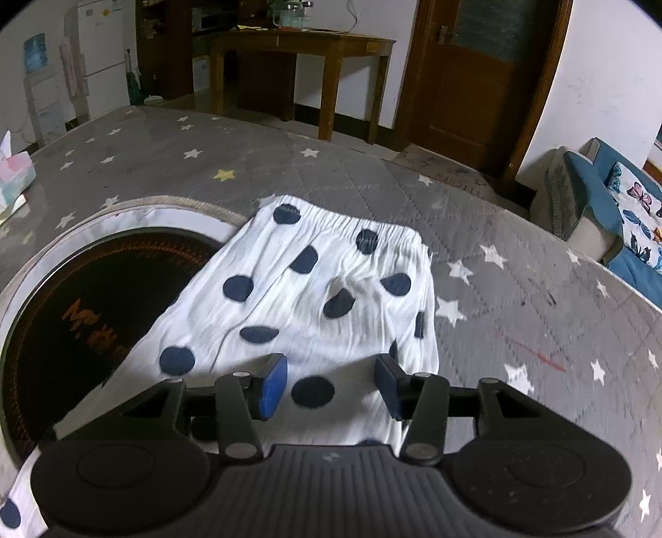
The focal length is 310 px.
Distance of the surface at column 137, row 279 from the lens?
201 mm.

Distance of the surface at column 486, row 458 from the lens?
48 mm.

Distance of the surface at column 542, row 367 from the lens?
180 mm.

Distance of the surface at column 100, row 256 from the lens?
212 mm.

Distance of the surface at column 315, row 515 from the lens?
39 mm.

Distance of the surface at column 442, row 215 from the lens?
284 mm.

